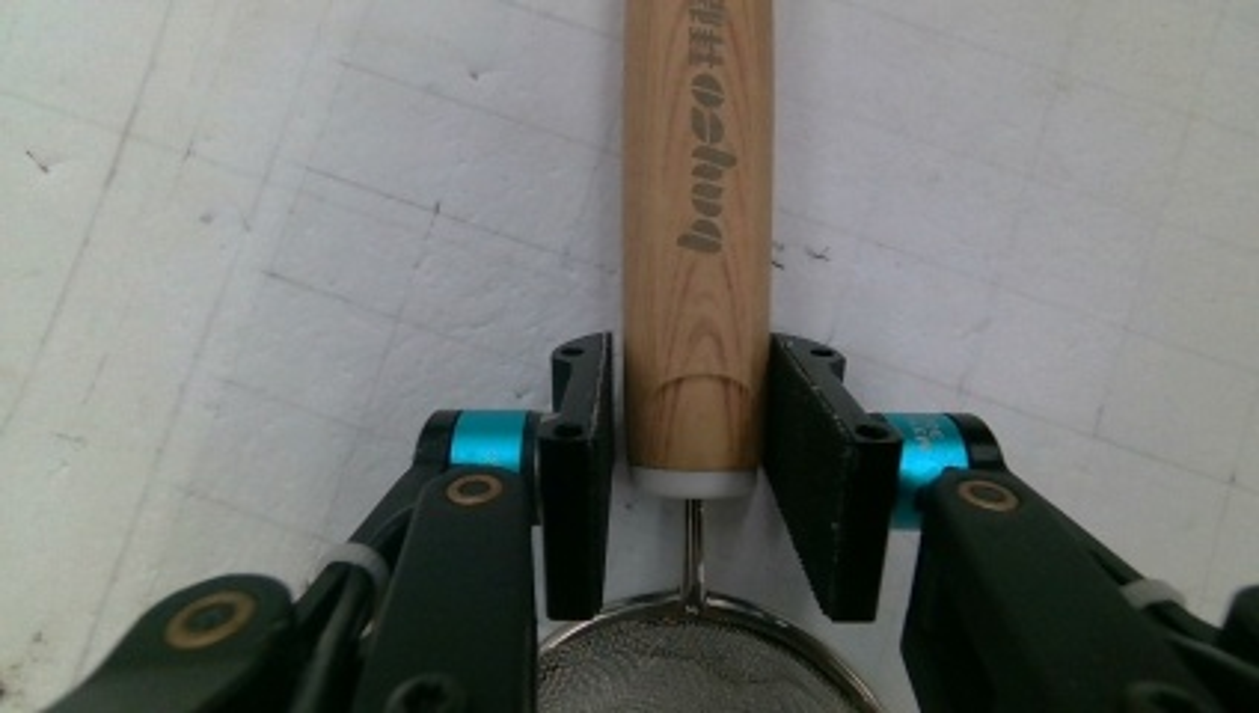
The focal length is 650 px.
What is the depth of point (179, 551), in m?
0.108
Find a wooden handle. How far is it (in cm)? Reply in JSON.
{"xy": [696, 206], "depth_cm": 8.2}
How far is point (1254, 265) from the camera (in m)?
0.111
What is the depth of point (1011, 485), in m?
0.067
